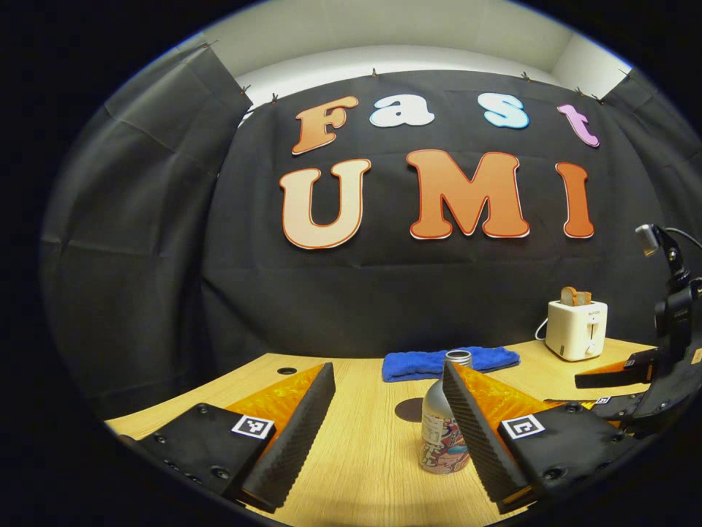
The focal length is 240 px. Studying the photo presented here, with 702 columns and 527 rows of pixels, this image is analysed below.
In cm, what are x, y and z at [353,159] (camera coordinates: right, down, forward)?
(-0.2, -37.0, 67.3)

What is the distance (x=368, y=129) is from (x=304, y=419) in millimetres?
834

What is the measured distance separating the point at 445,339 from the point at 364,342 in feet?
0.790

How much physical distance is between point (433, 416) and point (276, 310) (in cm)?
61.4

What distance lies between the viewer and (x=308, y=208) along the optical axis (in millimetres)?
695

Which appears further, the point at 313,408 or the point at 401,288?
the point at 401,288

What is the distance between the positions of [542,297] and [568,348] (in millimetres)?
234

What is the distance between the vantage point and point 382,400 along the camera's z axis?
1.381ft

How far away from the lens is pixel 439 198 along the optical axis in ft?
1.992

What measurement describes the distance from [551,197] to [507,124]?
363mm

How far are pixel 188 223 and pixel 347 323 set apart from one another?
689mm

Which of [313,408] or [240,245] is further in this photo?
[240,245]

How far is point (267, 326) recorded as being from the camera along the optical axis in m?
0.713

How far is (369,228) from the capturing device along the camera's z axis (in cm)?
64.8

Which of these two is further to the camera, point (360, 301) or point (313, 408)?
point (360, 301)

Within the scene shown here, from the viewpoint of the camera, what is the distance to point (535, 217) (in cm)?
55.9

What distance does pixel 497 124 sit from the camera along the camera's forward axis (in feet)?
1.918

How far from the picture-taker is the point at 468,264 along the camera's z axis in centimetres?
60.1

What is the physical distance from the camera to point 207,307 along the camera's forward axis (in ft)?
2.472

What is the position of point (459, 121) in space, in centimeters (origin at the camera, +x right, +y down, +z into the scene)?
(35.2, -57.1, 60.6)

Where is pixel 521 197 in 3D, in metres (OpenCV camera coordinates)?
(0.529, -0.244, 0.568)
